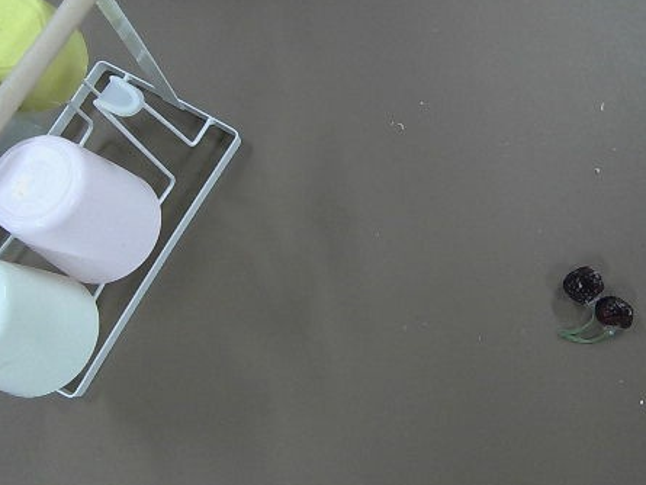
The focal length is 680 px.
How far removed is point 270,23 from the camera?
558mm

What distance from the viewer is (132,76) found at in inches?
21.26

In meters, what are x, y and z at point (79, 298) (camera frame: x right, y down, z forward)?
(-0.145, 0.033, 0.413)

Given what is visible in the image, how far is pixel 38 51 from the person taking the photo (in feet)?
1.210

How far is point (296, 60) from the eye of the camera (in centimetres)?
55.1

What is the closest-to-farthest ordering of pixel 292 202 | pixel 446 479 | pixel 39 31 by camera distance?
pixel 39 31 → pixel 446 479 → pixel 292 202

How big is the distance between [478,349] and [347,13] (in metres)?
0.293

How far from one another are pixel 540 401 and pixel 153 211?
30.2 cm

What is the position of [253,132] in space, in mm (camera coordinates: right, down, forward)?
(-55, -88, 539)

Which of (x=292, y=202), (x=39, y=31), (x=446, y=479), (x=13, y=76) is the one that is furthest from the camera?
(x=292, y=202)

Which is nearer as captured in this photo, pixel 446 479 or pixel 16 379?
pixel 16 379

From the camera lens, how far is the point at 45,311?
0.379 metres

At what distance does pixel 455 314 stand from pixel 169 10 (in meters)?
0.342

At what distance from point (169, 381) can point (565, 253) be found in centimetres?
31.0

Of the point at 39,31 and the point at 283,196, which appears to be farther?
the point at 283,196

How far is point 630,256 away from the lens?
0.506 meters

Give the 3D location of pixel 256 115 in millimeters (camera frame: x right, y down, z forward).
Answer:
(-54, -102, 542)

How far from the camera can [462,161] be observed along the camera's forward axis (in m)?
0.527

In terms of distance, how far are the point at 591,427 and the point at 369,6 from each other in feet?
1.225

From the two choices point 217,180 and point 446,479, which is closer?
point 446,479

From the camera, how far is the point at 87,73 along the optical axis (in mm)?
552

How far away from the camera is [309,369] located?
1.635ft

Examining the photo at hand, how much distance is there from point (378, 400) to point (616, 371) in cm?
17.6
